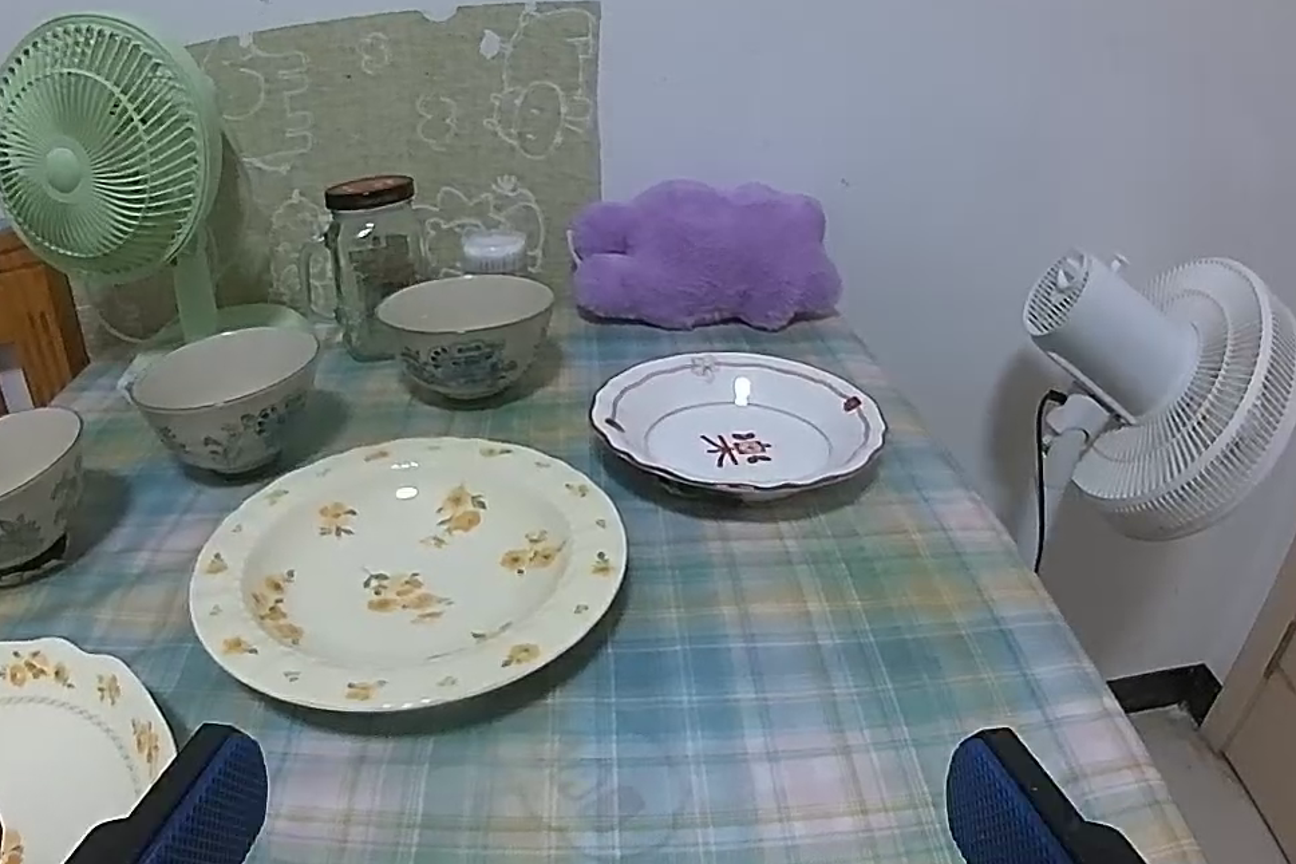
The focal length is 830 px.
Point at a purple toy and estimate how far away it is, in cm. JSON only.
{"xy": [688, 255], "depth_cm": 66.4}
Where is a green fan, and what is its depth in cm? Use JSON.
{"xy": [101, 115], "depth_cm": 44.2}
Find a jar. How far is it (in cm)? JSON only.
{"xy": [376, 231], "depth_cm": 59.9}
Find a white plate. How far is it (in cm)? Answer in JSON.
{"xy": [398, 575], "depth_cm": 40.4}
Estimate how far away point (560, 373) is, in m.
0.621
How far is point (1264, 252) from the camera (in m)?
0.746
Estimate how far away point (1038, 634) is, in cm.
36.0
